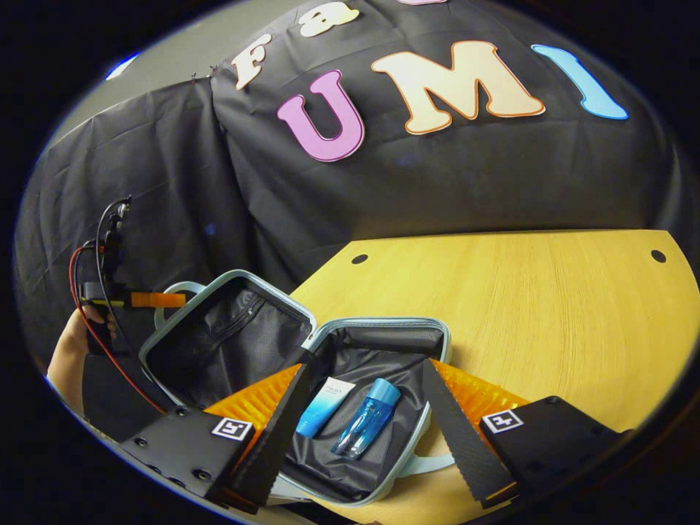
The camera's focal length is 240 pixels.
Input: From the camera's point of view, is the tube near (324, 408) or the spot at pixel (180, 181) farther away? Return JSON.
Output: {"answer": "spot at pixel (180, 181)"}
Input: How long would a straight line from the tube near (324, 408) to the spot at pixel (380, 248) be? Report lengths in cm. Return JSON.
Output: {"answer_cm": 59.6}
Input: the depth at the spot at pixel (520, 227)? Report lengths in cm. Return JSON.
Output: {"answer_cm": 54.6}
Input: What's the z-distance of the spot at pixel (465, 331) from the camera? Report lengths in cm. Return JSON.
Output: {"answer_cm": 37.7}
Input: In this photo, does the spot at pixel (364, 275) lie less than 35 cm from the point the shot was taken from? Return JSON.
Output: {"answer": false}
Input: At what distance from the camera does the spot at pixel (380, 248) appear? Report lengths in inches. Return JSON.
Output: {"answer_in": 31.2}
